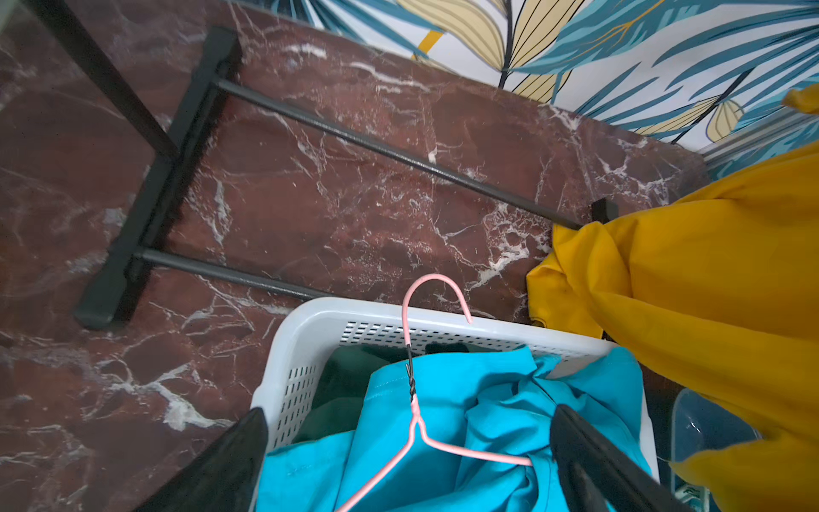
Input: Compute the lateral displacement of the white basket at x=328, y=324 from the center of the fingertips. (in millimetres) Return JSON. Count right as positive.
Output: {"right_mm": -64}
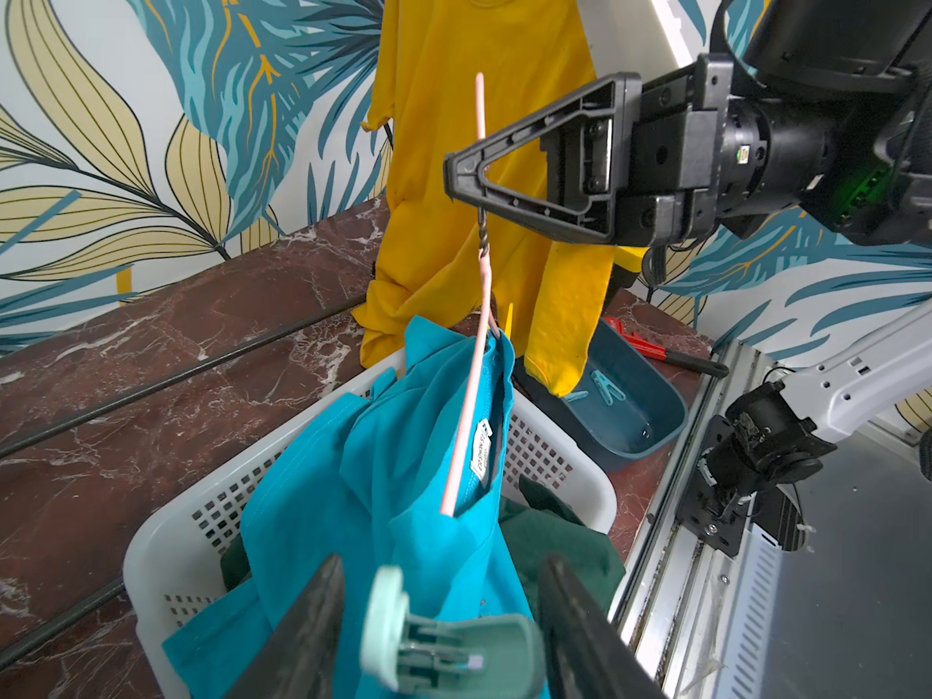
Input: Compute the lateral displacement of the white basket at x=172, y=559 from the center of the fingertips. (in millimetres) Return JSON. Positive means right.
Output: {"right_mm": -210}
